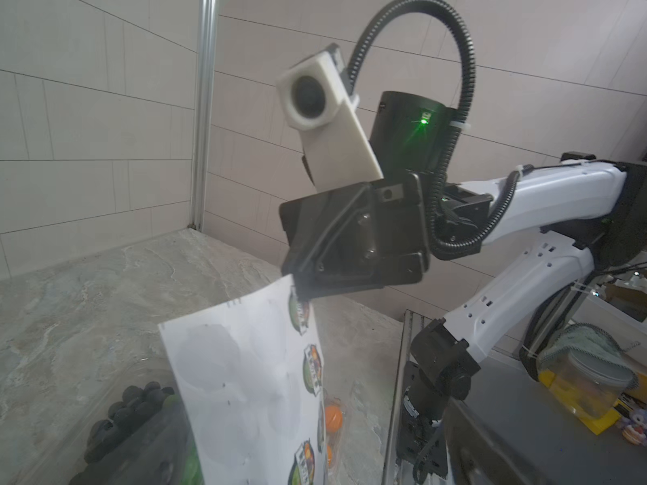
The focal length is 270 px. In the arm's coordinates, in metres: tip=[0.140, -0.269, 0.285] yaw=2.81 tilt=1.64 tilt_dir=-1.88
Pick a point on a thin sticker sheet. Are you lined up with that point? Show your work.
Thin sticker sheet: pixel (243, 349)
Spot straight below the gripper: (296, 477)
Offset right in the image: about -0.028 m
Offset up in the image: about 0.003 m
Image right, in the arm's axes = (cos(yaw), sin(yaw)) = (cos(2.81), sin(2.81)) = (-0.946, 0.326)
Image up, in the arm's axes = (-sin(yaw), cos(yaw)) = (-0.326, -0.946)
Move = offset right * image right + offset up * image up = -0.028 * (-0.946, 0.326) + 0.003 * (-0.326, -0.946) = (0.026, -0.012) m
Goal = tip + move = (0.140, -0.269) + (0.026, -0.012) = (0.166, -0.281) m
Distance to move = sqrt(0.026^2 + (-0.012)^2) = 0.029 m
Lined up (within 0.02 m)? 0.029 >= 0.02, so no
